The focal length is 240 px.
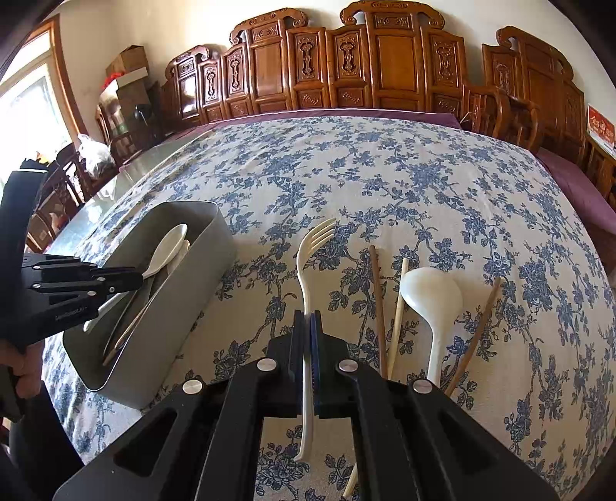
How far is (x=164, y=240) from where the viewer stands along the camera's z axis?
0.219 metres

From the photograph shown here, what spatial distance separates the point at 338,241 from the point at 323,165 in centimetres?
17.2

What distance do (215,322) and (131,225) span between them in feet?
1.008

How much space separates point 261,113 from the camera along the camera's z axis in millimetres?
1219

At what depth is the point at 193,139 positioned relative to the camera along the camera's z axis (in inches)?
25.43

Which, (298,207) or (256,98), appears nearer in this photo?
(298,207)

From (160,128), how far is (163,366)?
6.640 feet

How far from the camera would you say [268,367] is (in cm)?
7.6

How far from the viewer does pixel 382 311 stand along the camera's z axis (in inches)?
6.85

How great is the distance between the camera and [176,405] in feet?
0.175

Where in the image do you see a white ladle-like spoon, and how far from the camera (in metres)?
(431, 301), 0.149 metres

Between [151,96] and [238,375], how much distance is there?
2311 millimetres

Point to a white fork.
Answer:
(305,296)

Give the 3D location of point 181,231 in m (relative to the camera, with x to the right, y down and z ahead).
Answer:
(-0.130, -0.030, 0.223)

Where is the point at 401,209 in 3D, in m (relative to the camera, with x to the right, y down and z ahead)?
(0.108, -0.058, 0.251)

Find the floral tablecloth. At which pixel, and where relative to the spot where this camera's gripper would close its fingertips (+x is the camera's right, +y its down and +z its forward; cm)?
(385, 185), offset (10.0, -13.2, 15.3)

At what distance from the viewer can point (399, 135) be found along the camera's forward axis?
1.330ft

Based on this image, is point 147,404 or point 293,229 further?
point 293,229

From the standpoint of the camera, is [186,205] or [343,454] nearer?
[343,454]

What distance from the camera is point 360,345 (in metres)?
0.160
